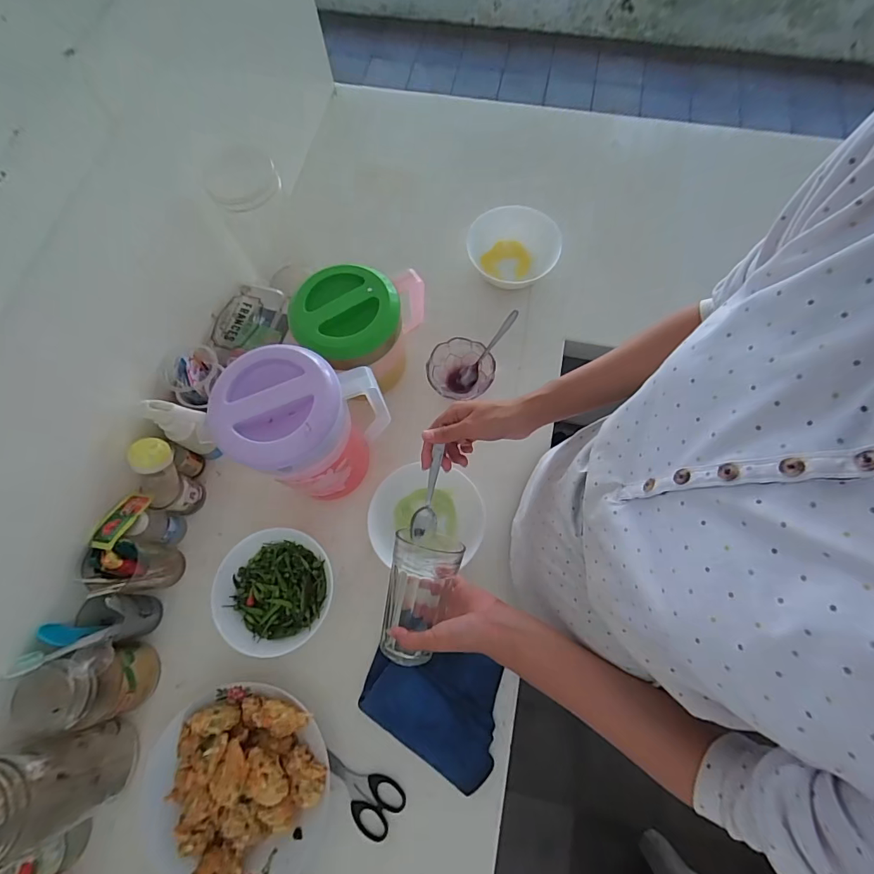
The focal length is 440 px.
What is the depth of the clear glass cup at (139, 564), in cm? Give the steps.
Edges: (79, 570), (186, 561)
Physical span ≈ 12.9 cm
Span in pixels = √((186 − 79)² + (570 − 561)²) = 107 px
Distance from the camera = focal length × physical span / span in pixels = 440 × 12.9 / 107 = 53.0 cm
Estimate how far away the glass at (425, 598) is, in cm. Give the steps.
Edges: (431, 534), (409, 667)
Physical span ≈ 14.8 cm
Span in pixels = √((431 − 409)² + (667 − 534)²) = 135 px
Distance from the camera = focal length × physical span / span in pixels = 440 × 14.8 / 135 = 48.2 cm
